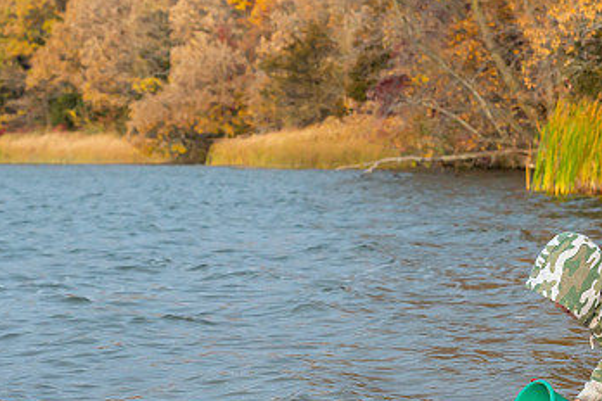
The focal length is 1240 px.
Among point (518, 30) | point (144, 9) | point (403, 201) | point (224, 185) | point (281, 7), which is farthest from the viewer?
point (144, 9)

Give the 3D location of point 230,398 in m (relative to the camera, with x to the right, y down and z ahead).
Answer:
(-0.45, 1.26, 7.88)

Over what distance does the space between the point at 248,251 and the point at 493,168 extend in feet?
64.9

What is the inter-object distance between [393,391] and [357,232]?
12226 mm

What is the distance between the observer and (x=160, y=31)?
230 ft

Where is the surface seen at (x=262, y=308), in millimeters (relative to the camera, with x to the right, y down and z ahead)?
(-380, 1061, 12160)

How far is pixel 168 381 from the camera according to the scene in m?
8.62

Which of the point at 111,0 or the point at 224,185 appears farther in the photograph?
the point at 111,0

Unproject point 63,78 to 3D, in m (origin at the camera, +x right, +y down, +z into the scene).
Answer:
(-14.46, -7.37, 78.12)

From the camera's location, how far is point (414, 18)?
112 ft

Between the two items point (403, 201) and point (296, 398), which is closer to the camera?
point (296, 398)

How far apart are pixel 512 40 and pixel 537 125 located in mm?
3522

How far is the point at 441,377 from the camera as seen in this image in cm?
807

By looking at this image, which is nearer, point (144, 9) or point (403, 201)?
point (403, 201)

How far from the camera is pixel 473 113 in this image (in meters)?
34.5

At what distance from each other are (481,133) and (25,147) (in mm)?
49818

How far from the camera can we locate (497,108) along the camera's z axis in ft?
108

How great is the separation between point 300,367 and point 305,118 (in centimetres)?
4575

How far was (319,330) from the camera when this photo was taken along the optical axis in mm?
10487

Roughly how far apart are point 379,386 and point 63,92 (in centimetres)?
7310

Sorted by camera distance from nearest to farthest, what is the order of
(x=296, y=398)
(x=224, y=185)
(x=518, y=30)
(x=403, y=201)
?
(x=296, y=398) < (x=403, y=201) < (x=518, y=30) < (x=224, y=185)

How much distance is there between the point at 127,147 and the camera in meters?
70.7

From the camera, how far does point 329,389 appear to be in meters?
7.80
